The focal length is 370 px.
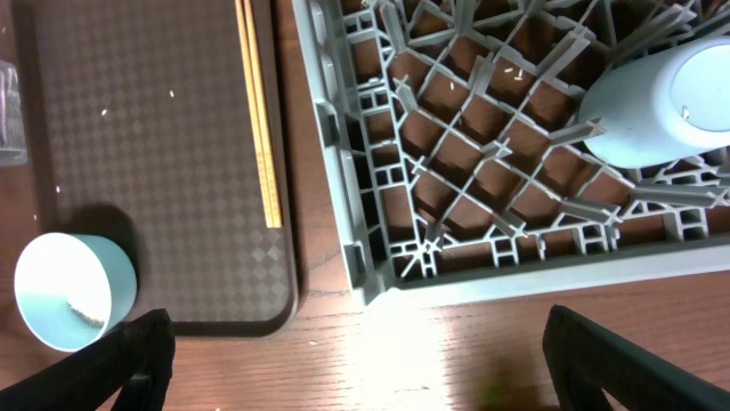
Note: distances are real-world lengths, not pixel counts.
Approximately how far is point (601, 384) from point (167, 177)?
0.401 m

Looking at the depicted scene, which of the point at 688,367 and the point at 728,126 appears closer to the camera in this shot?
the point at 728,126

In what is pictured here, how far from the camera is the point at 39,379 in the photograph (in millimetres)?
63

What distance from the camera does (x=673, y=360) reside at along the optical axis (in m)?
0.296

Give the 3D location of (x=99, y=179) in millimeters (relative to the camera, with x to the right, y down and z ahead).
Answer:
(-285, -26, 400)

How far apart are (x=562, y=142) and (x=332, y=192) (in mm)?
167

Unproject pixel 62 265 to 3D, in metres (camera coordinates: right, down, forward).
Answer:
(-0.323, 0.067, 0.395)

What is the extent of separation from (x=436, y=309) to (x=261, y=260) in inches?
6.82

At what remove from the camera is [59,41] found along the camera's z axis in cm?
39.7

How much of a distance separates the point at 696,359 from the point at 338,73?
35.9cm

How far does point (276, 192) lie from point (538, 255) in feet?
0.778

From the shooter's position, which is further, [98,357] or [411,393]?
[411,393]

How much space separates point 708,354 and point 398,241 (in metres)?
0.259

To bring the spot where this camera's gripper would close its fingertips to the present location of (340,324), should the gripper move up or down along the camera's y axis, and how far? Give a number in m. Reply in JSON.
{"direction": "down", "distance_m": 0.082}

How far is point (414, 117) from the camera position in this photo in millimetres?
321

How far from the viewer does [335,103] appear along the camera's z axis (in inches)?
10.21

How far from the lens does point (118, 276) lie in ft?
1.201

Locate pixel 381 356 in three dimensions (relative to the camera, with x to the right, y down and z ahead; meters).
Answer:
(0.019, 0.145, 0.349)

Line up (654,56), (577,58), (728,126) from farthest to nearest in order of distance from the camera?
(577,58)
(654,56)
(728,126)

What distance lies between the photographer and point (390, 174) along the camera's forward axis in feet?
1.038

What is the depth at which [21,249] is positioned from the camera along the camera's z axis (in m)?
0.434

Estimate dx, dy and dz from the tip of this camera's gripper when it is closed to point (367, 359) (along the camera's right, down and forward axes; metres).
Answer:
(0.006, 0.114, 0.258)

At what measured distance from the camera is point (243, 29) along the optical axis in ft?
1.145

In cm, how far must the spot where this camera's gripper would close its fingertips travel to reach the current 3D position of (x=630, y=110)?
21.3

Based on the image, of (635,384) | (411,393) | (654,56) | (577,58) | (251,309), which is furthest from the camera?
(251,309)

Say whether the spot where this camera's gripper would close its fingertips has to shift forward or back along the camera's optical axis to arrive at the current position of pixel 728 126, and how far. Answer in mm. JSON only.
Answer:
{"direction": "forward", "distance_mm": 91}

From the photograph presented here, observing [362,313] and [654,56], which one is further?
[362,313]
